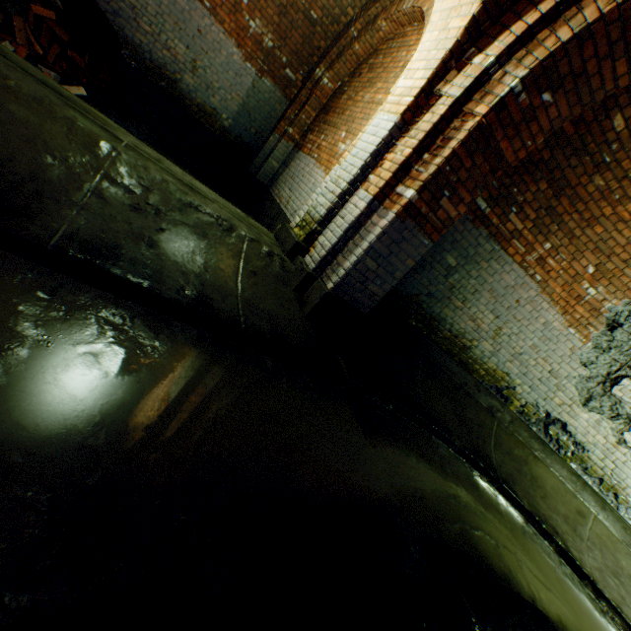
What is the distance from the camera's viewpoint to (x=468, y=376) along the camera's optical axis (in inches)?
204

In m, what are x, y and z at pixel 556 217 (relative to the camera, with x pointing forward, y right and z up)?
(4.28, 3.27, 1.33)

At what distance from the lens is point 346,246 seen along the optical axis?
11.5 ft

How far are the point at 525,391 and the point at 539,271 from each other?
197 cm

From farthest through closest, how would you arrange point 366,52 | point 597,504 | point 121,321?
point 366,52
point 597,504
point 121,321

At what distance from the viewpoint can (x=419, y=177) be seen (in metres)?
3.10

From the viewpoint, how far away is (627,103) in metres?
3.32

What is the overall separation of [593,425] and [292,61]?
8.72 m

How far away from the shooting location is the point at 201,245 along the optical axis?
9.23 ft

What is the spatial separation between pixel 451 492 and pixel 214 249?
3.25 metres

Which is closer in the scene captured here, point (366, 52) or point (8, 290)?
point (8, 290)

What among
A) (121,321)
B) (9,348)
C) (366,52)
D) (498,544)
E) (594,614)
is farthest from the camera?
(366,52)

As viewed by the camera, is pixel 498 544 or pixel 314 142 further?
pixel 314 142

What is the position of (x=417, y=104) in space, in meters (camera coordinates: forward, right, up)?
(3.22, 1.04, 2.16)

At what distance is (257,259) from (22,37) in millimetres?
4637

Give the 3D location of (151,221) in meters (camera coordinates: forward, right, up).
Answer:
(2.54, -1.32, 0.76)

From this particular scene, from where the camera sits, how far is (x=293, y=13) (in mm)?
6168

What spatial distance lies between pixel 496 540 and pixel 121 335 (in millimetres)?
3618

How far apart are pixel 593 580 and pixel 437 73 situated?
5.69 meters

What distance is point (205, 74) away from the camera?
21.1 feet

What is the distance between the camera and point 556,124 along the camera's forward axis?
2.97 meters

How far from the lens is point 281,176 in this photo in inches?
270

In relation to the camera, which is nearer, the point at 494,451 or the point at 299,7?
the point at 494,451
